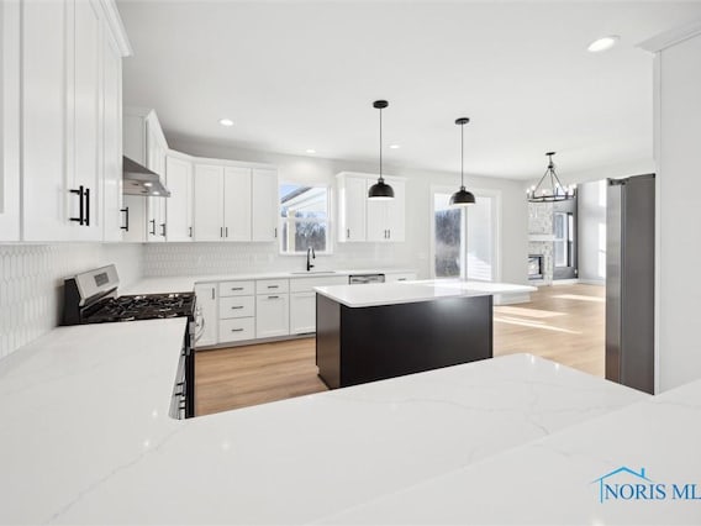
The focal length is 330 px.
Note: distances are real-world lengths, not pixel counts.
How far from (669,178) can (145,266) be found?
5.01 m

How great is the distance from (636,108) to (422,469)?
15.0ft

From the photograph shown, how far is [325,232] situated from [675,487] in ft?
16.3

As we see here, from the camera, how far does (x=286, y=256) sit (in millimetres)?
5029

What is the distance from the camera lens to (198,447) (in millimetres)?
609

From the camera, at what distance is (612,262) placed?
2513 mm

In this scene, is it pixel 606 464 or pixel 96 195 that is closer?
pixel 606 464

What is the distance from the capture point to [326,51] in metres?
2.38

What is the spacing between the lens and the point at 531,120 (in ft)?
12.6

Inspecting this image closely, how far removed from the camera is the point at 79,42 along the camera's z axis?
112 centimetres

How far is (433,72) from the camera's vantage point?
272 centimetres

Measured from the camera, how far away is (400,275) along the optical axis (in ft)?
17.3

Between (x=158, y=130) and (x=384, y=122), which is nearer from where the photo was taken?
(x=158, y=130)

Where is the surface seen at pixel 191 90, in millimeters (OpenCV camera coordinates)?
(-1430, -1546, 2912)

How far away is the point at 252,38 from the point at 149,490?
2573 millimetres

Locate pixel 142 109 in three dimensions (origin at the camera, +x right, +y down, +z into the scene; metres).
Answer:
(-1.77, -1.30, 2.73)

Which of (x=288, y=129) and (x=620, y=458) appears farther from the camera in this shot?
(x=288, y=129)

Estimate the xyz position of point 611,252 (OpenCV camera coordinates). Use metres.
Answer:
(1.91, -0.08, 2.53)

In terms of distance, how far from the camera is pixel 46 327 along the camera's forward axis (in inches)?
61.4

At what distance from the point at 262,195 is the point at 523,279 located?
19.0 ft

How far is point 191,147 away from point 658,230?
478 centimetres

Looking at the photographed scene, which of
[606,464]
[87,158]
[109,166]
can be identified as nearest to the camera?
[606,464]

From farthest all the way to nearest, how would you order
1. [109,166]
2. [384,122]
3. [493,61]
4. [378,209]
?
[378,209] → [384,122] → [493,61] → [109,166]
